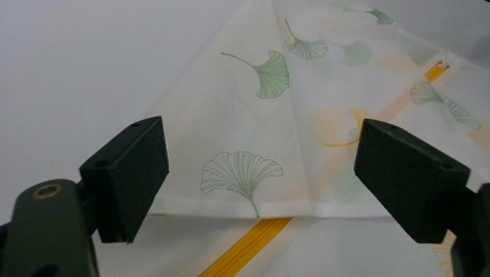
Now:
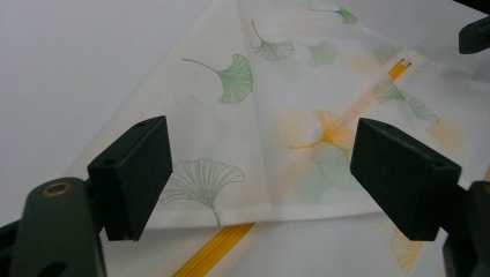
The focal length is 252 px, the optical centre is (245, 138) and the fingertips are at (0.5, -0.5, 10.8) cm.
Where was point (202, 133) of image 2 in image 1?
[240, 126]
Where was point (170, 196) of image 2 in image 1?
[211, 186]
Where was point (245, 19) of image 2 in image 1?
[279, 17]
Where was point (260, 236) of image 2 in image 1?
[298, 231]
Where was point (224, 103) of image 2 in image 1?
[261, 98]
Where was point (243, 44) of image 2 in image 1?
[278, 41]
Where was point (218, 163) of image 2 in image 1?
[257, 156]
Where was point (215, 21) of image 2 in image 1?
[250, 18]
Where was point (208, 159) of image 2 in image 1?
[246, 152]
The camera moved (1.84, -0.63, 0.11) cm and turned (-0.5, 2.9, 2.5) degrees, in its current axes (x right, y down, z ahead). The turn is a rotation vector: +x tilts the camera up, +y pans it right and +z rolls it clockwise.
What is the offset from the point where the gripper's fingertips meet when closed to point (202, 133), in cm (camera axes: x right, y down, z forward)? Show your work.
Match in image 1: (240, 126)
Lens distortion: small
Without the rotation = (240, 126) rotated by (0.5, -2.9, -2.5) degrees = (227, 124)
Shift in x = 227 − 202 = 25 px
Pixels from centre = 227 − 245 = -18 px
Depth = (focal length × move right − pixels from centre × move ahead) ÷ shift = (252 × 1.84 − (-18) × 0.11) ÷ 25 = (463.68 − (-1.98)) ÷ 25 = 465.66 ÷ 25 = 18.6 cm
Right of the camera = (x − centre x) × depth ÷ focal length = (202 − 245) × 18.6 ÷ 252 = -3.2 cm
Down from the camera = (y − centre y) × depth ÷ focal length = (133 − 138) × 18.6 ÷ 252 = -0.4 cm
Offset = (right, down, depth) − fingertips = (-3.2, -0.4, 18.6) − (0.5, -0.5, 10.8) = (-3.7, 0.1, 7.8) cm
Between the fingers? no
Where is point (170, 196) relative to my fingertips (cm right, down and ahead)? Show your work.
Match in image 1: (211, 186)
Lens distortion: small
Without the rotation = (211, 186) rotated by (0.5, -2.9, -2.5) degrees = (200, 186)
Shift in x = 200 − 170 = 30 px
Pixels from centre = 200 − 245 = -45 px
Depth = (focal length × move right − pixels from centre × move ahead) ÷ shift = (252 × 1.84 − (-45) × 0.11) ÷ 30 = (463.68 − (-4.95)) ÷ 30 = 468.63 ÷ 30 = 15.6 cm
Right of the camera = (x − centre x) × depth ÷ focal length = (170 − 245) × 15.6 ÷ 252 = -4.6 cm
Down from the camera = (y − centre y) × depth ÷ focal length = (196 − 138) × 15.6 ÷ 252 = 3.6 cm
Offset = (right, down, depth) − fingertips = (-4.6, 3.6, 15.6) − (0.5, -0.5, 10.8) = (-5.1, 4.1, 4.8) cm
Between the fingers? no
